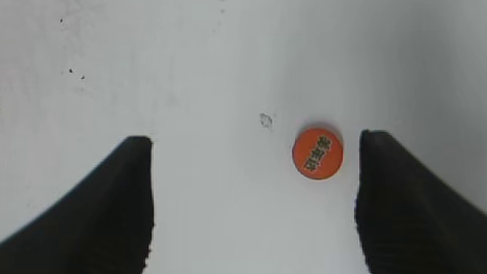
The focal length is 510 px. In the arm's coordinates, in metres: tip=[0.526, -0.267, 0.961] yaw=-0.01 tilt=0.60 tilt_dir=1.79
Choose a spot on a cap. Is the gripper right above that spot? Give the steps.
Cap: at (317, 152)
Where the gripper would land: (297, 157)
Gap right in the picture ≈ 0.011 m
Gap up in the picture ≈ 0.003 m
Picture right, in the arm's axes = (cos(yaw), sin(yaw)) = (cos(-0.01), sin(-0.01)) = (1.000, -0.010)
Picture up, in the arm's axes = (-sin(yaw), cos(yaw)) = (0.010, 1.000)
Move = gap right · picture right + gap up · picture up = 0.011 · (1.000, -0.010) + 0.003 · (0.010, 1.000) = (0.011, 0.003) m
Target = tip + move = (0.526, -0.267) + (0.011, 0.003) = (0.537, -0.264) m
Length of the move = √(0.011² + 0.003²) = 0.011 m
Lined up (within 0.02 m)? 0.011 < 0.02, so yes
